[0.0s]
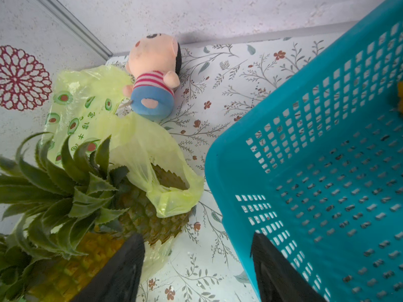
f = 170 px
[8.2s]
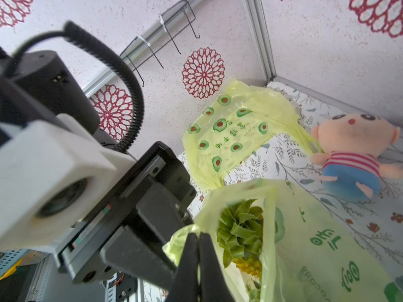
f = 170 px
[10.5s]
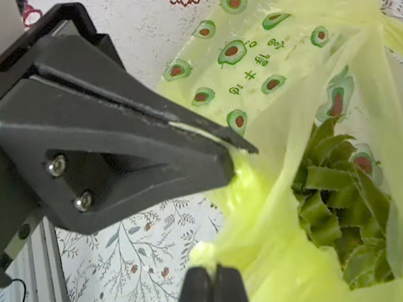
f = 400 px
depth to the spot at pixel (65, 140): 13.9 centimetres
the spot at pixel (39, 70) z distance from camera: 15.2 centimetres
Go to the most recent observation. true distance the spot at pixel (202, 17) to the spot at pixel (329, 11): 25.5 centimetres
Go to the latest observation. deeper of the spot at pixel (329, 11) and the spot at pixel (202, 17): the spot at pixel (202, 17)
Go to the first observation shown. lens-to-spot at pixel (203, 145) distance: 30.5 centimetres
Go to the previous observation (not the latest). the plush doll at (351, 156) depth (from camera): 32.5 centimetres
